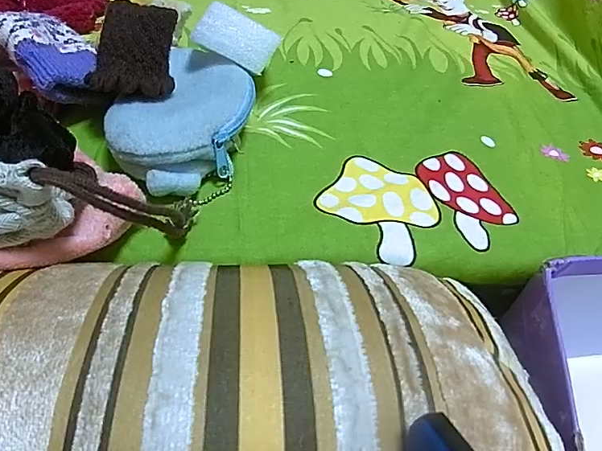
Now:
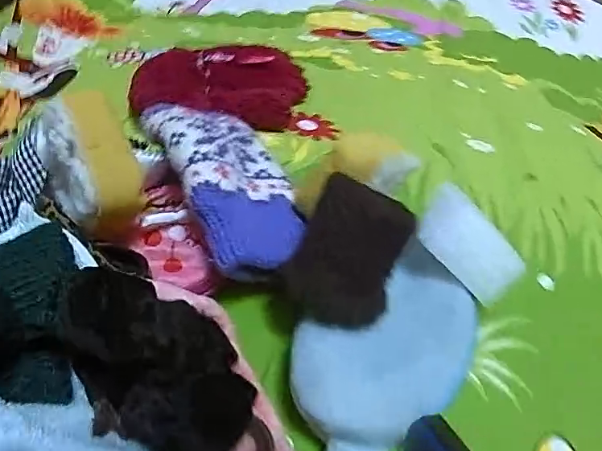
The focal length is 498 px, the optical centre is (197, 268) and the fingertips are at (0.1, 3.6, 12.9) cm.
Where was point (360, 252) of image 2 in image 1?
[140, 44]
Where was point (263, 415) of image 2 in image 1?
[87, 162]
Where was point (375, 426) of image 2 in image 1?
[177, 145]
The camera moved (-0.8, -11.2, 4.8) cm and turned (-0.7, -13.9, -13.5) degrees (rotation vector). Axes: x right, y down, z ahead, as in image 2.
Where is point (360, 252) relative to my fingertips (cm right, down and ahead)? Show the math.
Same point in image 1: (140, 44)
Lens distortion: too large to triangulate
Depth by eye ≈ 18.6 cm
Right of the camera ≈ 6.3 cm
Down from the camera ≈ -0.6 cm
Offset = (right, down, depth) − fingertips = (6.3, -0.6, 18.6) − (0.1, 3.6, 12.9) = (6.2, -4.2, 5.7) cm
Between the fingers? no
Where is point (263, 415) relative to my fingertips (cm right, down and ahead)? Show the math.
Same point in image 1: (87, 162)
Lens distortion: small
Without the rotation = (87, 162) rotated by (0.7, 13.9, 13.5) degrees = (236, 149)
Shift in y = 149 − 415 = -266 px
Pixels from centre = 149 − 268 = -119 px
Depth = (focal length × move down − pixels from centre × move ahead) ÷ shift = (498 × (-11.2) − (-119) × 4.8) ÷ (-266) = (-5577.6 − (-571.2)) ÷ (-266) = -5006.4 ÷ (-266) = 18.8 cm
Right of the camera ≈ 2.6 cm
Down from the camera ≈ 5.8 cm
Offset = (right, down, depth) − fingertips = (2.6, 5.8, 18.8) − (0.1, 3.6, 12.9) = (2.5, 2.2, 5.9) cm
Between the fingers? no
